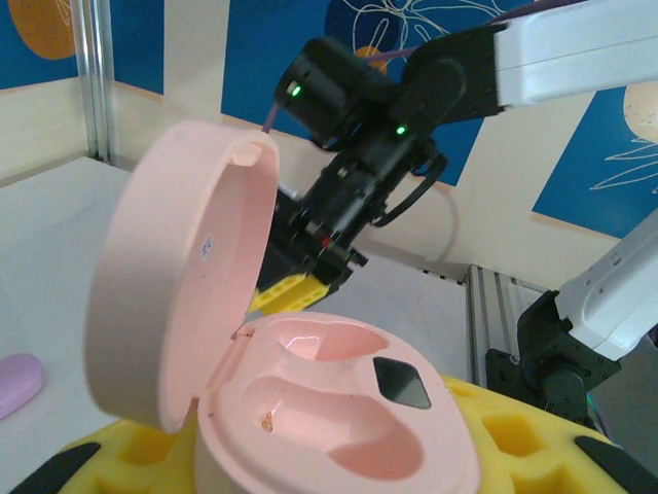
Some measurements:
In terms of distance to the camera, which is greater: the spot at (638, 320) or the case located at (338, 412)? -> the spot at (638, 320)
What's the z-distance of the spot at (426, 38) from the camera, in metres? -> 0.567m
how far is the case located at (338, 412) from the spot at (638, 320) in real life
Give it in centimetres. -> 35.7cm
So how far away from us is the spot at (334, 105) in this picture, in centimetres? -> 31.5cm
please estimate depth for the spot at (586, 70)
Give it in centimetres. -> 26.0cm
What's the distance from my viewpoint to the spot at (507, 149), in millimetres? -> 606mm
